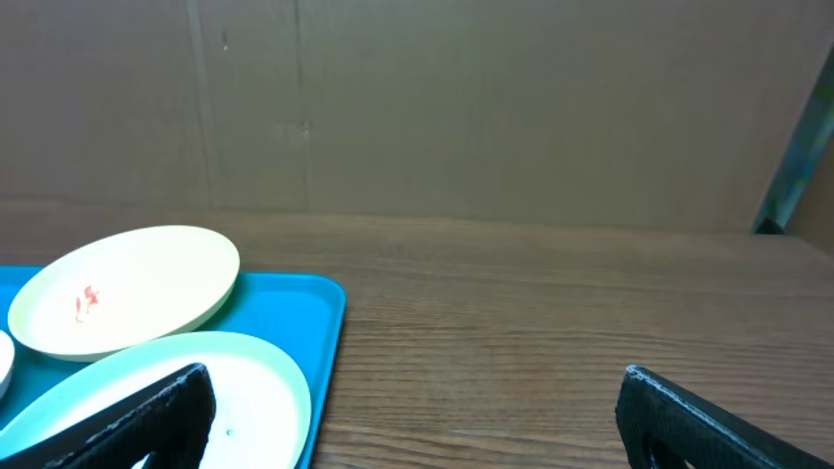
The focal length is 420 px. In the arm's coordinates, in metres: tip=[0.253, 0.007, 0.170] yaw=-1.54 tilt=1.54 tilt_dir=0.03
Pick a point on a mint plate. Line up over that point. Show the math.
Mint plate: pixel (248, 390)
Spot straight below the gripper: below the image
Gap right in the image ~ -0.119 m
Gap up in the image ~ 0.162 m
Image right, in the arm's axes = (cos(yaw), sin(yaw)) = (cos(-1.54), sin(-1.54)) = (0.031, -1.000)
Image up, in the arm's axes = (-sin(yaw), cos(yaw)) = (1.000, 0.031)
Move = gap right * image right + gap up * image up = -0.119 * (0.031, -1.000) + 0.162 * (1.000, 0.031) = (0.158, 0.124) m
Target = tip + move = (0.253, 0.007) + (0.158, 0.124) = (0.411, 0.131) m
Distance to move = sqrt(0.158**2 + 0.124**2) = 0.201 m
Lined up already (within 0.02 m)? 0.201 >= 0.02, so no
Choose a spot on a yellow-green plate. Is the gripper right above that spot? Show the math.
Yellow-green plate: pixel (130, 287)
Spot straight below the gripper: below the image
Gap right in the image ~ -0.284 m
Gap up in the image ~ 0.290 m
Image right, in the arm's axes = (cos(yaw), sin(yaw)) = (cos(-1.54), sin(-1.54)) = (0.031, -1.000)
Image up, in the arm's axes = (-sin(yaw), cos(yaw)) = (1.000, 0.031)
Move = gap right * image right + gap up * image up = -0.284 * (0.031, -1.000) + 0.290 * (1.000, 0.031) = (0.281, 0.293) m
Target = tip + move = (0.253, 0.007) + (0.281, 0.293) = (0.534, 0.300) m
Distance to move = sqrt(0.281**2 + 0.293**2) = 0.406 m
Lined up (within 0.02 m)? 0.406 >= 0.02, so no
